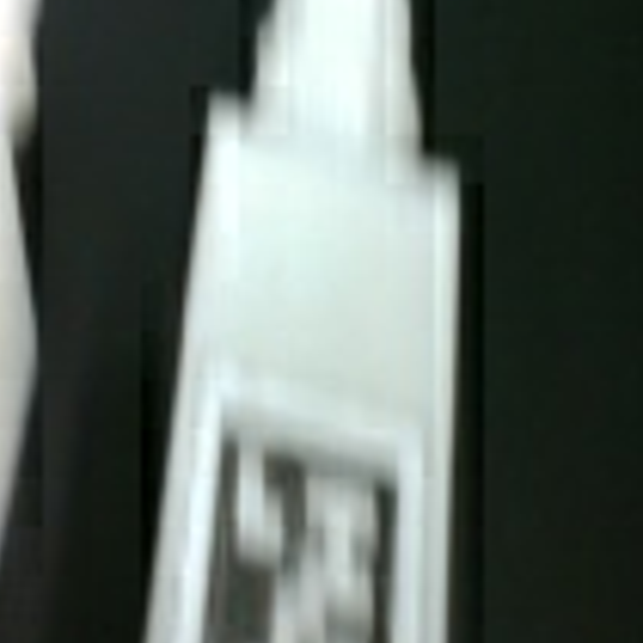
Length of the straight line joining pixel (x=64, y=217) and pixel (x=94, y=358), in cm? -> ~1.4 cm
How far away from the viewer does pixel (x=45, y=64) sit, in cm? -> ~14.9 cm
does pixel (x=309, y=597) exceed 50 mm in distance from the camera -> Yep
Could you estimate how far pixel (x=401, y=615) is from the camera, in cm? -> ~10.0 cm
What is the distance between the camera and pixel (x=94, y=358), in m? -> ~0.136 m
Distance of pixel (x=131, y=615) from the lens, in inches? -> ~5.0 in
